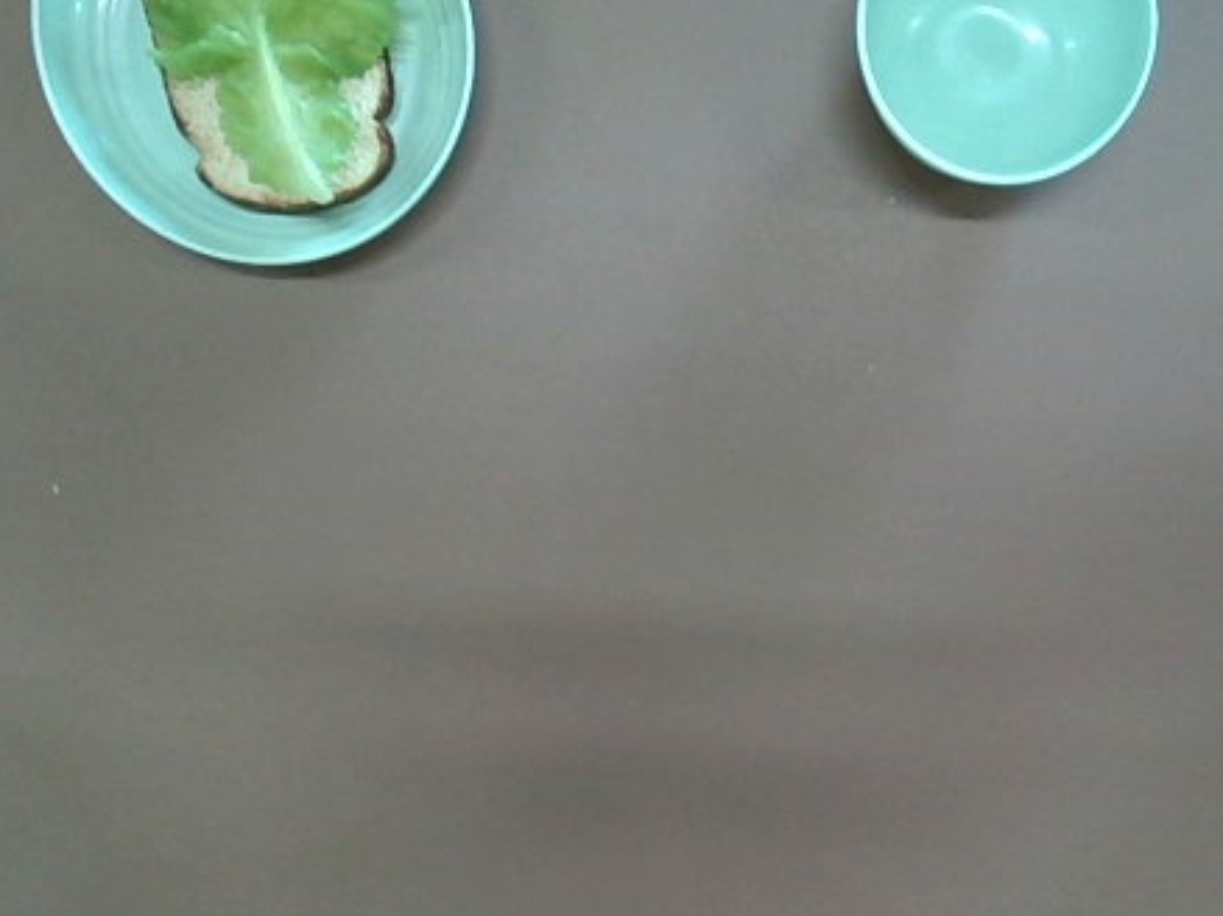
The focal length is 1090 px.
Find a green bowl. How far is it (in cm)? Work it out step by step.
Pixel: (1003, 1)
Edges: (858, 39), (1154, 39)
Span in the image = 1154 − 858 = 296 px
Actual span ≈ 13.2 cm
Distance from the camera = focal length × actual span / span in the image = 1090 × 13.2 / 296 = 48.6 cm
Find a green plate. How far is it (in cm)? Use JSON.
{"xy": [93, 43], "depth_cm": 50.1}
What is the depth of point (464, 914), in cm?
58.8
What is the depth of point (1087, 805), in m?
0.589
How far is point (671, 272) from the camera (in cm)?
53.8
